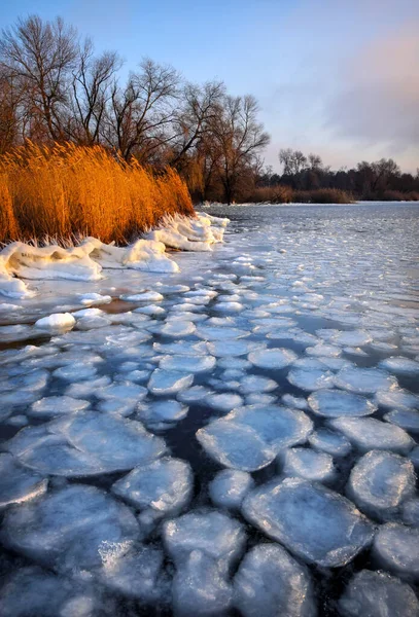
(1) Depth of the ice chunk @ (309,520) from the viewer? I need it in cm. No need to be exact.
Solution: 161
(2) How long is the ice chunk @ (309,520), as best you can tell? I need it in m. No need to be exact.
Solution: 0.46
